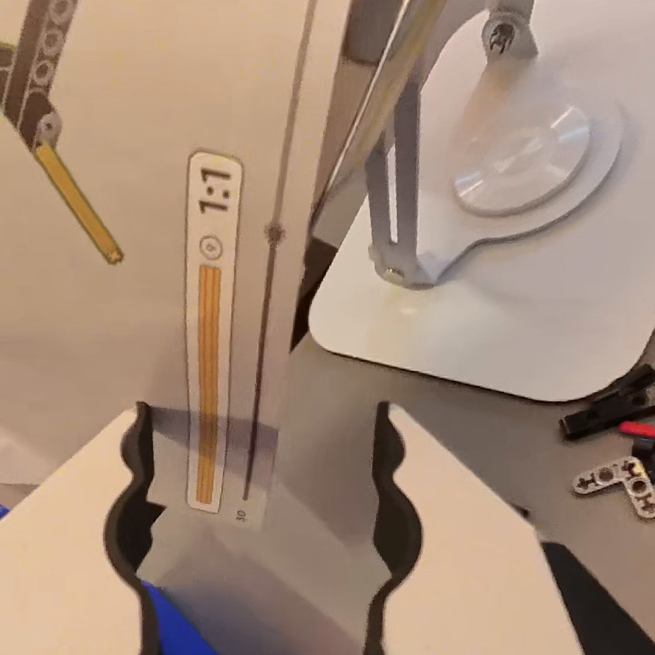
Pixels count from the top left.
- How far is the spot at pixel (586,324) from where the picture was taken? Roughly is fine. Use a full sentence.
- The camera sees the spot at pixel (586,324) at a depth of 27cm.
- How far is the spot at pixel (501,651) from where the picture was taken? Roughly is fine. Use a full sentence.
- The camera sees the spot at pixel (501,651) at a depth of 7cm.
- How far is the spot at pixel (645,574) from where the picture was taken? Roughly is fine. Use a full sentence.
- The camera sees the spot at pixel (645,574) at a depth of 21cm.
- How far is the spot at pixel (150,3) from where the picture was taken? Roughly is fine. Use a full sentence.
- The camera sees the spot at pixel (150,3) at a depth of 11cm.
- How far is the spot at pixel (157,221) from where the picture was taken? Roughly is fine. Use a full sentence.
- The camera sees the spot at pixel (157,221) at a depth of 12cm.
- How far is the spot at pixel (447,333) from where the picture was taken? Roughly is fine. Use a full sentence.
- The camera sees the spot at pixel (447,333) at a depth of 30cm.
